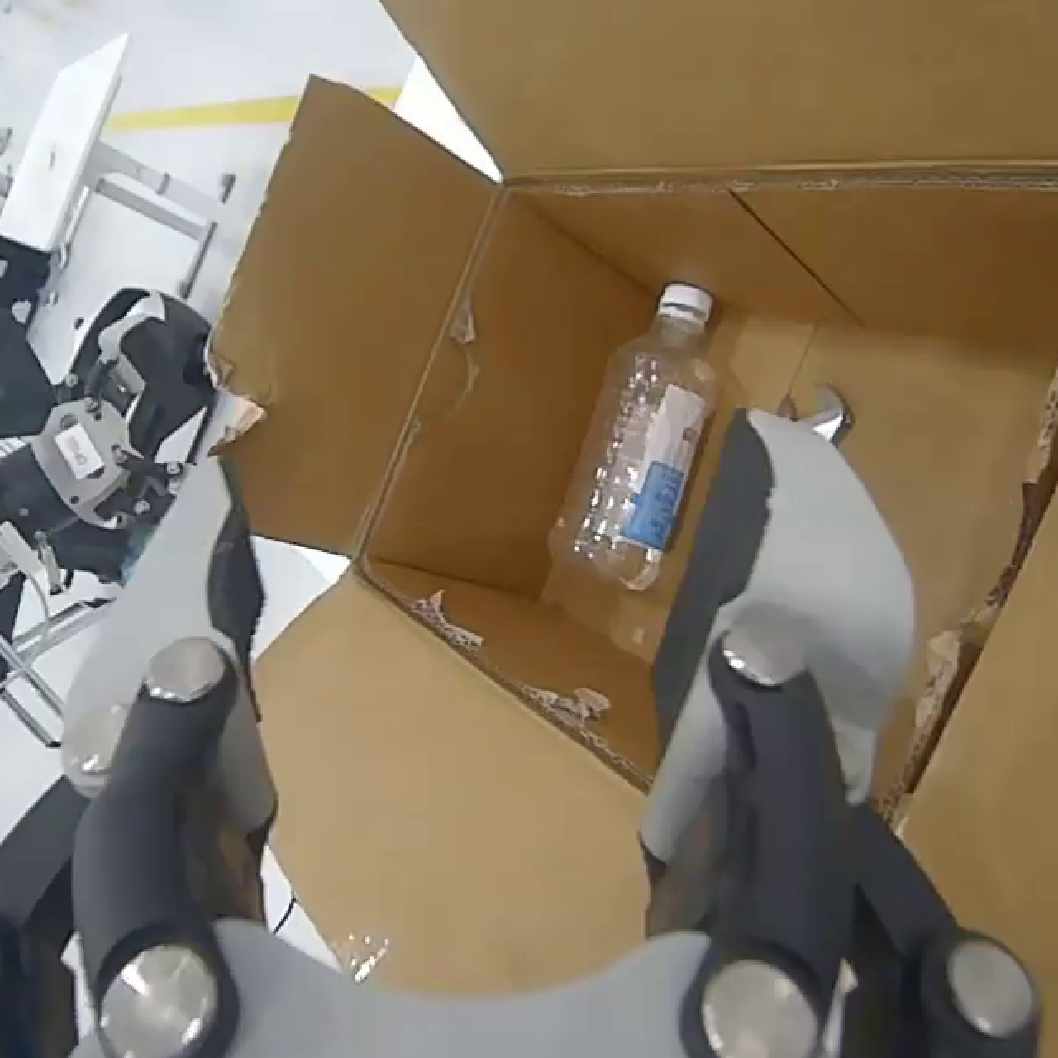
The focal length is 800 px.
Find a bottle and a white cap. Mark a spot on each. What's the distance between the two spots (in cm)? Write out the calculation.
Bottle: at (620, 511), depth: about 47.9 cm
White cap: at (680, 300), depth: about 48.4 cm
Gap in the image plane: about 13.5 cm
Depth gap = 48.4 - 47.9 = 0.5 cm
Straight-line distance = sqrt(gap in the image plane^2 + depth gap^2) = sqrt(13.5^2 + 0.5^2) = 13.5 cm
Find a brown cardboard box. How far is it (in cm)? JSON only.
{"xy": [848, 68], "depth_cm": 24.7}
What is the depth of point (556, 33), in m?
0.315
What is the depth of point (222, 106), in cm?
307.5
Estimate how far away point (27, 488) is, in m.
0.469
